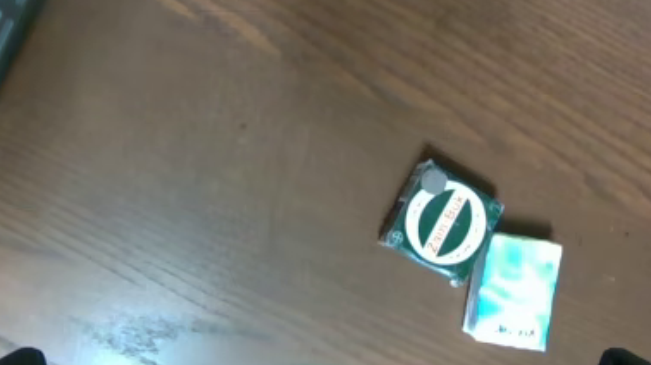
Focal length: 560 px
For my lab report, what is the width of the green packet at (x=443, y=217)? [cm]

6.6 cm

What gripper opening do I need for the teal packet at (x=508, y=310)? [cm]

5.5 cm

